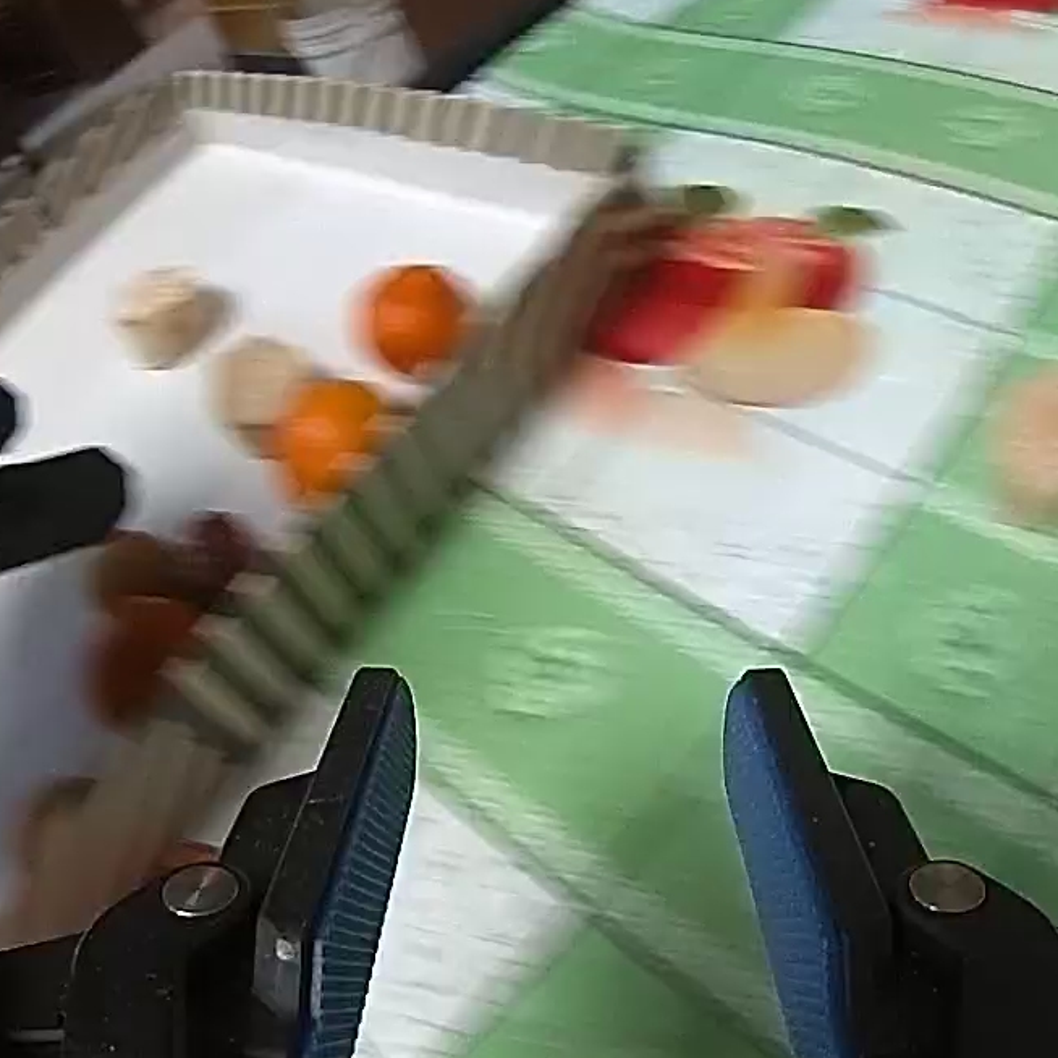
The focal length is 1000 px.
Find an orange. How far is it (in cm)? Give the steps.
Pixel: (414, 309)
Opposite edges: (368, 341), (465, 292)
Size in the image = √((465 − 368)² + (341 − 292)²) = 109 px
Actual size ≈ 2.8 cm
Depth = focal length × actual size / size in the image = 1000 × 2.8 / 109 = 25.7 cm
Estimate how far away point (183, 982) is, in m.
0.065
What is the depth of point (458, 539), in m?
0.230
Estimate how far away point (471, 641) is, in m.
0.210
